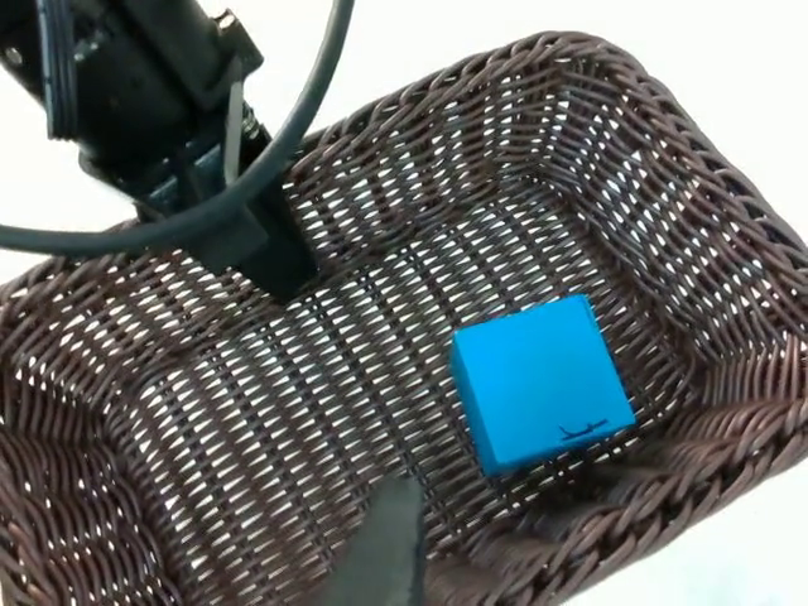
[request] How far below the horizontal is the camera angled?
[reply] 62°
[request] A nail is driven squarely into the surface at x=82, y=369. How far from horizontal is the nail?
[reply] 7°
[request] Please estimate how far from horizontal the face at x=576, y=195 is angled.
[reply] 86°
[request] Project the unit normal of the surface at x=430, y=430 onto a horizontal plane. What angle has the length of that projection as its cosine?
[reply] 87°
